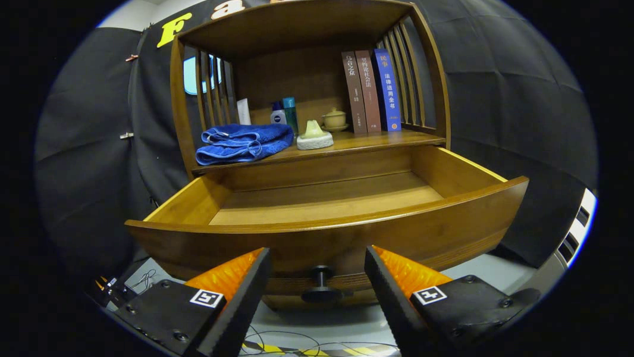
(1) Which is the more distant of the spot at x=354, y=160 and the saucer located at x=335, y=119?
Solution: the saucer located at x=335, y=119
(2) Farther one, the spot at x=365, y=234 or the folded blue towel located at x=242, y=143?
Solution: the folded blue towel located at x=242, y=143
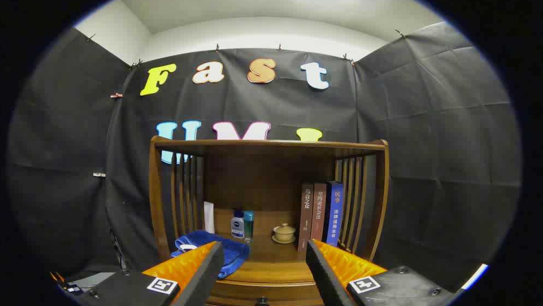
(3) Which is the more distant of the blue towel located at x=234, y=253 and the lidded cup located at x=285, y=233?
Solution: the lidded cup
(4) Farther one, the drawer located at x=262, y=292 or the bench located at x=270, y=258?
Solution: the bench
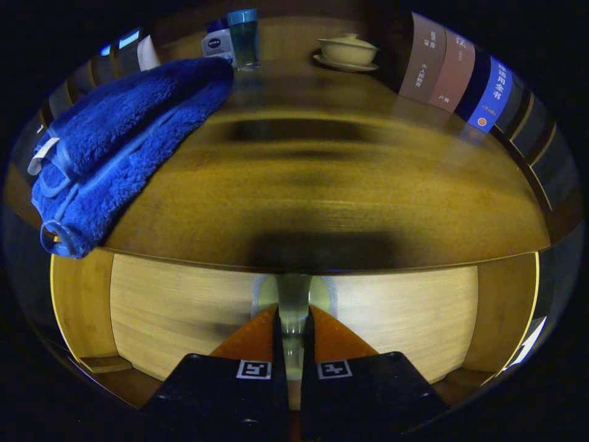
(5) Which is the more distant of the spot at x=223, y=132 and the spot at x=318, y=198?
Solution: the spot at x=223, y=132
